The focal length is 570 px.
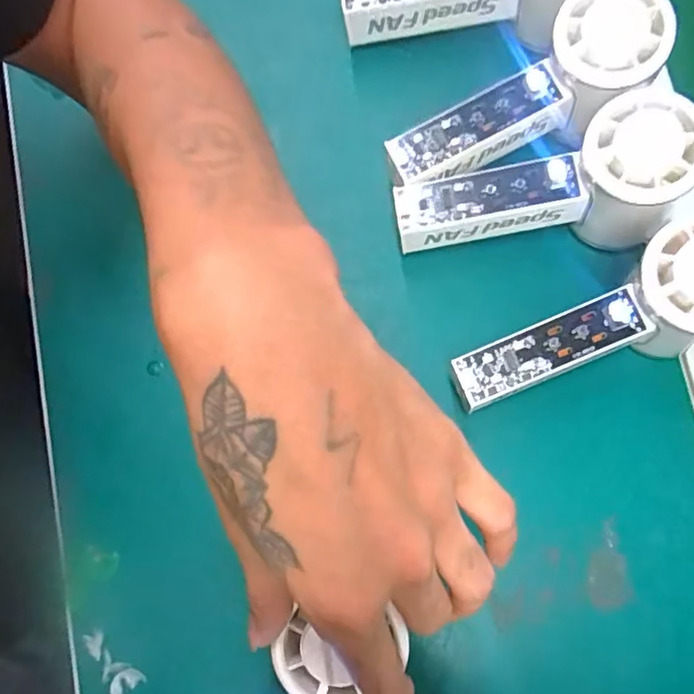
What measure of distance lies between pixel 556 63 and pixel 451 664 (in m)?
0.309

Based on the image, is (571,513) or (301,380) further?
(571,513)

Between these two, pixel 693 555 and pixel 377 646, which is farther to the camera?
pixel 693 555

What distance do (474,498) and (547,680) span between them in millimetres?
140

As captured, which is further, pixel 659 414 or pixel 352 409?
pixel 659 414

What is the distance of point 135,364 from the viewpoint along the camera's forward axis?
32.6 centimetres

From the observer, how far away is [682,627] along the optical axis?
0.886 feet

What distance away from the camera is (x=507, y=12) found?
14.07 inches

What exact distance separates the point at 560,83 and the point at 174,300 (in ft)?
0.813

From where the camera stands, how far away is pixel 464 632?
0.270 meters

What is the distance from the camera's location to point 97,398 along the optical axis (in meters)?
0.326

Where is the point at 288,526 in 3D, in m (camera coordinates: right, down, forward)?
(-0.017, 0.053, 0.161)

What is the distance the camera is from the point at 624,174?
28.0 centimetres

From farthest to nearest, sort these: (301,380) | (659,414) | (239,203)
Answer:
(659,414) → (239,203) → (301,380)

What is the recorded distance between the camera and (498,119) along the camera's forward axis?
12.53 inches

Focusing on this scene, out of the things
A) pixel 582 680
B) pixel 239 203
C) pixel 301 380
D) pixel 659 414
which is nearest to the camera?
pixel 301 380

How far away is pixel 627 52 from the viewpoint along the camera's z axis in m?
0.298

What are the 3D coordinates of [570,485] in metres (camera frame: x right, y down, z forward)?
(0.118, 0.075, 0.291)

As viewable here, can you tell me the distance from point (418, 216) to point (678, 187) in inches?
4.84

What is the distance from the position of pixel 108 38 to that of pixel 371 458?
20.1cm

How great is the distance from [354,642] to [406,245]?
217 millimetres

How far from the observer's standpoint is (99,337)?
32.7 centimetres

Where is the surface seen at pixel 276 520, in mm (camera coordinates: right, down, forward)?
(-21, 51, 162)
